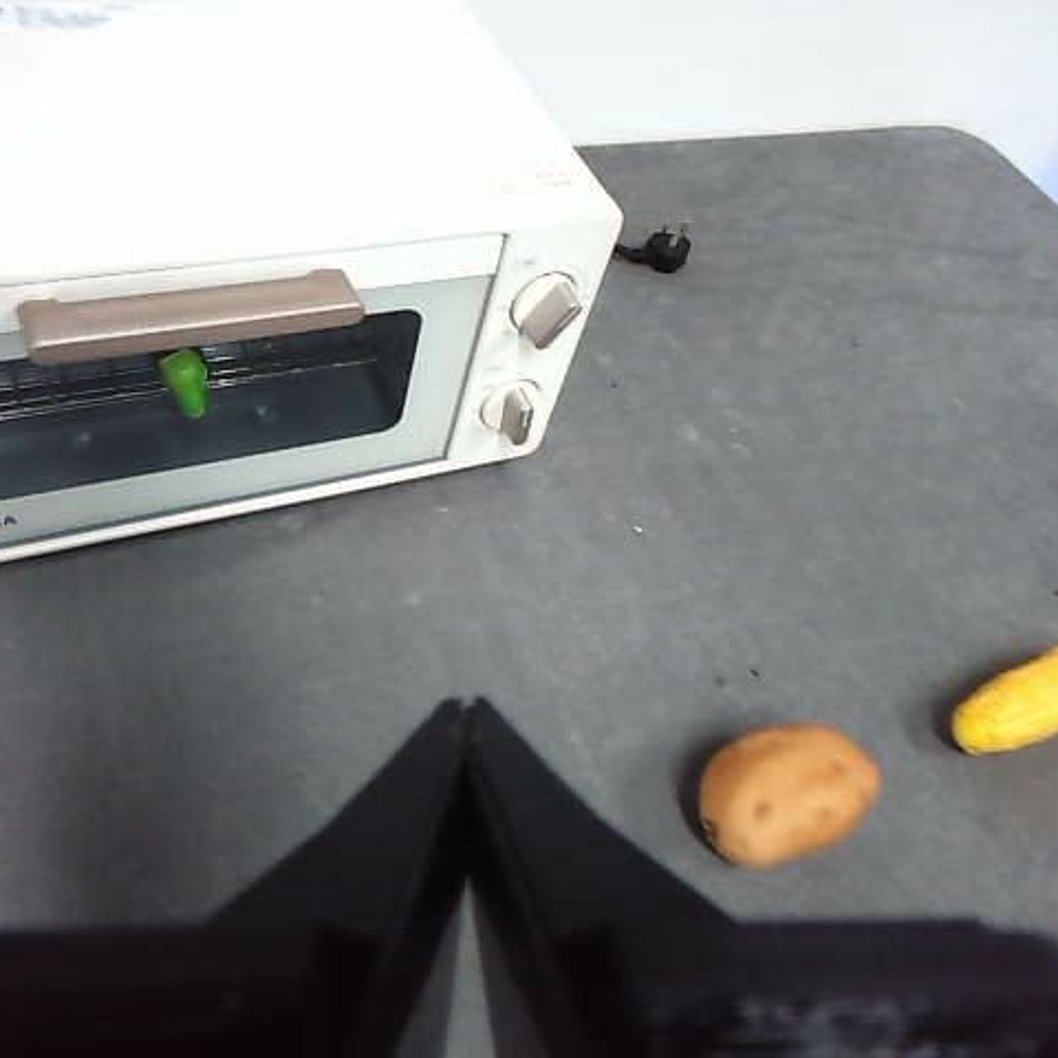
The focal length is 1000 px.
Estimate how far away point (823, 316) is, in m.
0.822
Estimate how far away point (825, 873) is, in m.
0.518
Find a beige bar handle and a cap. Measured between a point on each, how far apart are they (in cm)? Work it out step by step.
Beige bar handle: pixel (188, 320), depth ≈ 39.9 cm
Cap: pixel (186, 382), depth ≈ 47.5 cm
Difference across the image ≈ 2.6 cm
Depth difference = 47.5 − 39.9 = 7.6 cm
Distance = √(difference across the image² + depth difference²) = √(2.6² + 7.6²) = 8.0 cm
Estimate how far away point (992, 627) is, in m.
0.645
